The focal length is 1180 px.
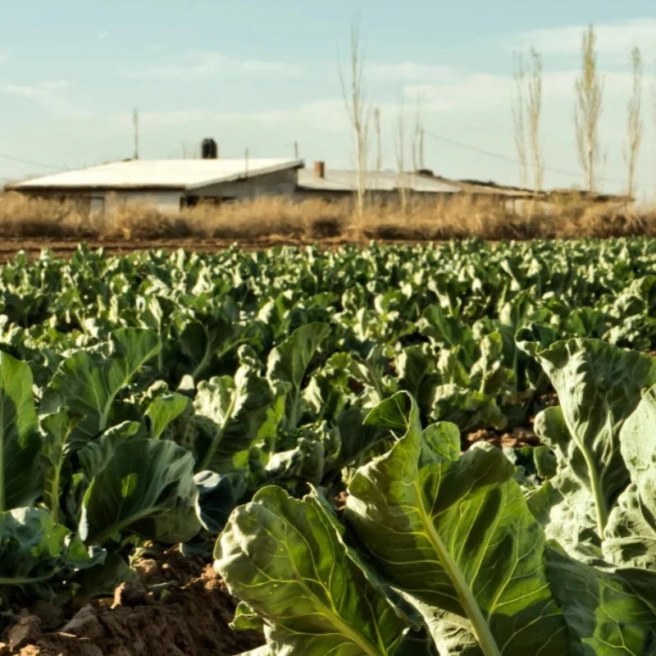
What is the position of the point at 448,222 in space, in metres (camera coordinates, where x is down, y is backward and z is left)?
(-3.15, -35.31, -3.61)

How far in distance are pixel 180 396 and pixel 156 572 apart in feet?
1.59

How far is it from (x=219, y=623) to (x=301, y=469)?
0.54 metres

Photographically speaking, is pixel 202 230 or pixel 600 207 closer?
pixel 202 230

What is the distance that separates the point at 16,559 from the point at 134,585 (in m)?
0.41

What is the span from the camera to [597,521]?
2152mm

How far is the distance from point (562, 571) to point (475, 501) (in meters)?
0.14

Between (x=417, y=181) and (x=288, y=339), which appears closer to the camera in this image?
(x=288, y=339)

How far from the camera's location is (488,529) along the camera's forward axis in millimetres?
1533

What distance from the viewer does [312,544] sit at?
159cm

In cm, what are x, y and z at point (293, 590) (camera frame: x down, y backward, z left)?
(35, -159, 5)

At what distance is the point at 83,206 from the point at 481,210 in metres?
12.5

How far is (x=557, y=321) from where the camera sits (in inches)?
249

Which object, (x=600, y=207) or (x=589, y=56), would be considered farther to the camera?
(x=589, y=56)

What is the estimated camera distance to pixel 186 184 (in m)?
44.0

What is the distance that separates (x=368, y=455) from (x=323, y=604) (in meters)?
2.21

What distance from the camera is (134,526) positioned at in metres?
2.85

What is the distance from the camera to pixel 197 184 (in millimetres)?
44125

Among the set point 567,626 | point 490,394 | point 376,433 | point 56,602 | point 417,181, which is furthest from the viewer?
point 417,181

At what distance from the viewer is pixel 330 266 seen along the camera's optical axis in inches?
484

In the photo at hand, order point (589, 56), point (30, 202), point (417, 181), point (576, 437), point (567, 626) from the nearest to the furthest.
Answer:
point (567, 626)
point (576, 437)
point (30, 202)
point (589, 56)
point (417, 181)

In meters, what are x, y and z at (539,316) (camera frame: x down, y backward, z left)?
(-0.06, -6.25, -1.12)

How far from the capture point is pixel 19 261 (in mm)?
13117
